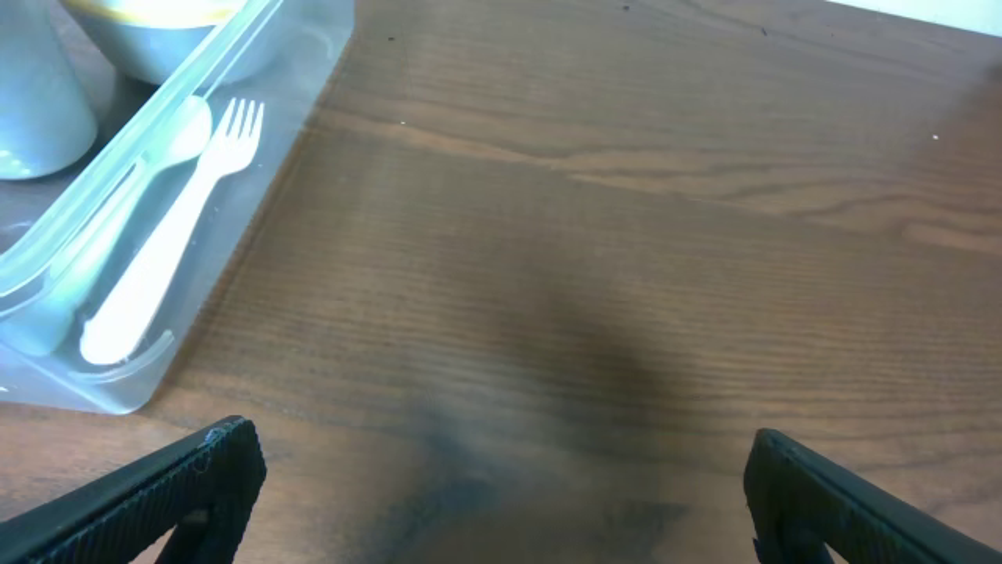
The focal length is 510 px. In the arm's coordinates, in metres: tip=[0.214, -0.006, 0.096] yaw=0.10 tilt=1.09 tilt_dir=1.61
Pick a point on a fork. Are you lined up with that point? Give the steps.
Fork: at (157, 257)
Spot straight below the gripper: (459, 562)
Offset right in the picture: about -0.142 m
Offset up in the picture: about 0.114 m
Picture right, in the arm's axes = (cos(yaw), sin(yaw)) = (cos(0.10), sin(0.10)) = (0.995, 0.100)
Picture up, in the arm's axes = (-sin(yaw), cos(yaw)) = (-0.100, 0.995)
Move = offset right * picture right + offset up * picture up = -0.142 * (0.995, 0.100) + 0.114 * (-0.100, 0.995) = (-0.153, 0.099) m
New position = tip + move = (0.214, -0.006) + (-0.153, 0.099) = (0.061, 0.093) m
Distance to move = sqrt((-0.153)^2 + 0.099^2) = 0.182 m
Lined up (within 0.02 m)? 0.182 >= 0.02, so no
